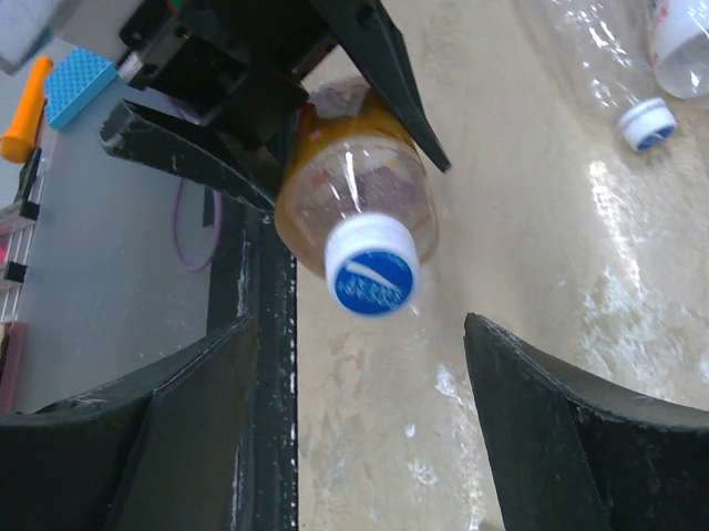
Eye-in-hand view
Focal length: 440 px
Between the white cap at 370,249 and the bottle at 356,215, the greater distance from the camera belongs to the bottle.
Side to side, the width of the white cap at 370,249 is about 3 centimetres.
The segment joining the bottle at 356,215 and the white cap at 370,249 has a length of 3 centimetres.
